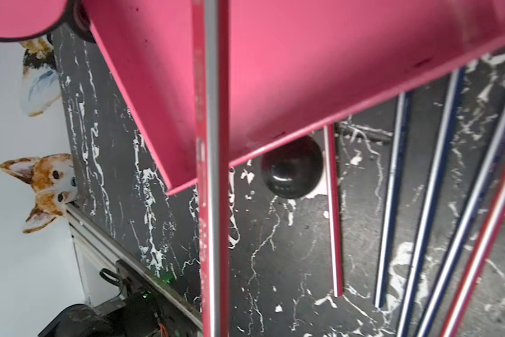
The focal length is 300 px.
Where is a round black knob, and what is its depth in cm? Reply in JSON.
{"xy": [292, 163], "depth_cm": 13.8}
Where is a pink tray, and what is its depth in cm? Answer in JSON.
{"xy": [359, 16], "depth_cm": 12.5}
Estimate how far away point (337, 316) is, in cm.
24.9
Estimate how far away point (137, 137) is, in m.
0.381
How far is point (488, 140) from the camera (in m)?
0.153
